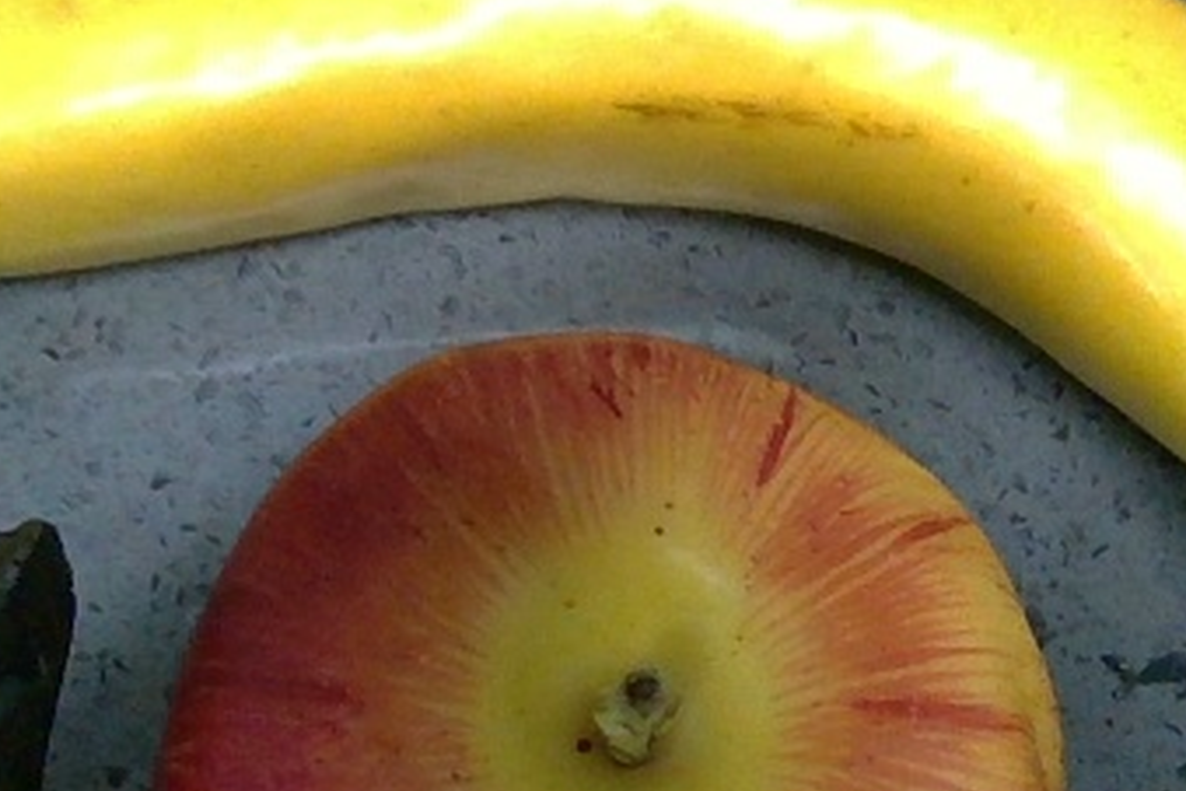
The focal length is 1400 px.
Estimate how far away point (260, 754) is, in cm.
8.8
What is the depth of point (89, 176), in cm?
14.8
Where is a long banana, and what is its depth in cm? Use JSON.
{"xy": [579, 61], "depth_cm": 14.6}
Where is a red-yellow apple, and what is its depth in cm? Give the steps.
Location: (606, 719)
Edge pixels: (173, 701), (1051, 701)
Apparent size = 1051 − 173 = 878 px
Real size ≈ 5.8 cm
Depth = focal length × real size / apparent size = 1400 × 5.8 / 878 = 9.2 cm
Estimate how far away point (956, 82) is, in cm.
14.3
